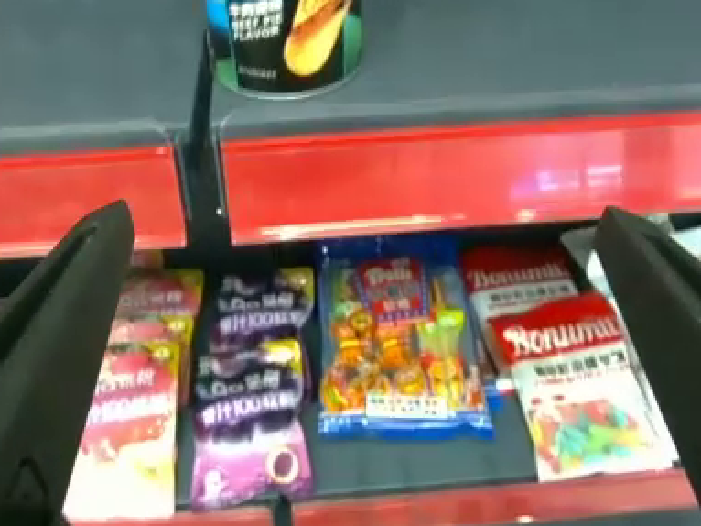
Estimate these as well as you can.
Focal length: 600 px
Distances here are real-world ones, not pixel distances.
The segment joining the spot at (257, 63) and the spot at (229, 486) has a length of forty-one centimetres.
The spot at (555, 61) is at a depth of twenty-five centimetres.
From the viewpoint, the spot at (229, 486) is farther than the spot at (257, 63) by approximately thirty centimetres.
